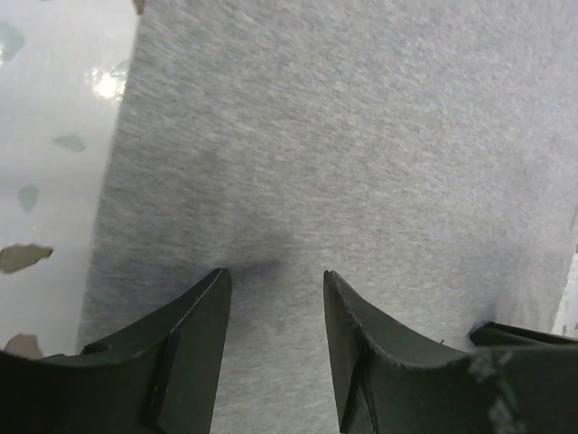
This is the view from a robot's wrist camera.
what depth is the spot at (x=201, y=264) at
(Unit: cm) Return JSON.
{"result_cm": 14.5}
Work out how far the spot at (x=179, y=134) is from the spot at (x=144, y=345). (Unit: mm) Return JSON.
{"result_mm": 81}
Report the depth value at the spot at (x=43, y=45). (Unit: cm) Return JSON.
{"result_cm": 10.3}
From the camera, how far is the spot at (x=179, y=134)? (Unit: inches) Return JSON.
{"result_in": 5.1}
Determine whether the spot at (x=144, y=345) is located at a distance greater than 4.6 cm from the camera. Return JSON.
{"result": true}
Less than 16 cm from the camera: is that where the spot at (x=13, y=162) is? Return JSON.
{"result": true}
